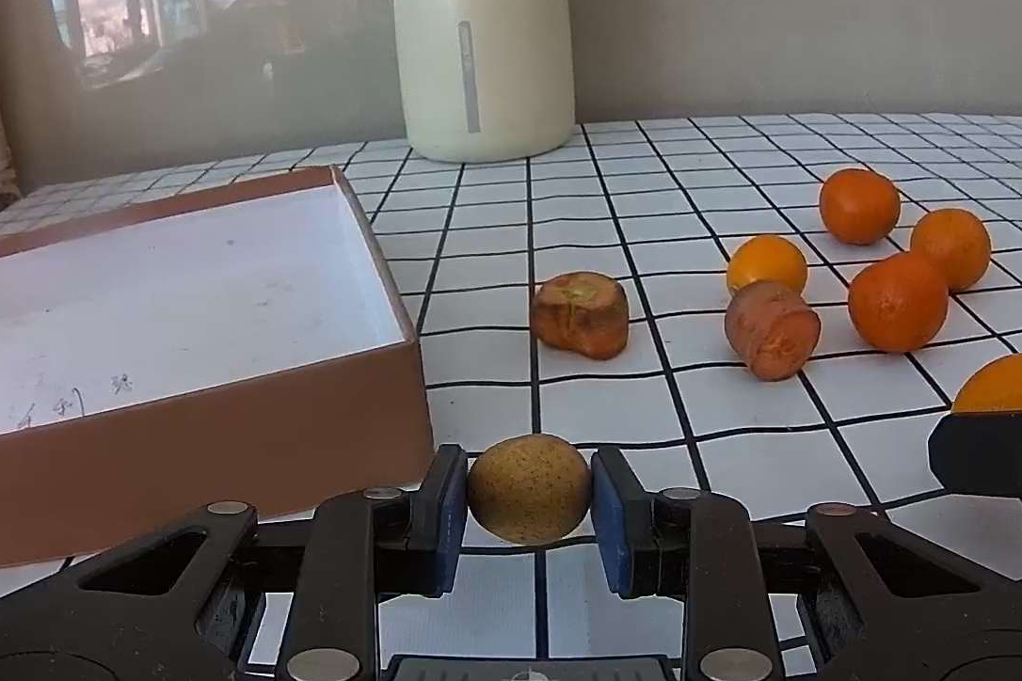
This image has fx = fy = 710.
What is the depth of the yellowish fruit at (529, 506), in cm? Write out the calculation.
Real span ≈ 2.3 cm
Edges: (529, 435), (529, 546)
Apparent span = 546 - 435 = 111 px
Depth = focal length * real span / apparent span = 710 * 2.3 / 111 = 14.7 cm
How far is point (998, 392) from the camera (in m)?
0.146
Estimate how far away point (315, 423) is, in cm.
17.9
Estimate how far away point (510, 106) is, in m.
0.485
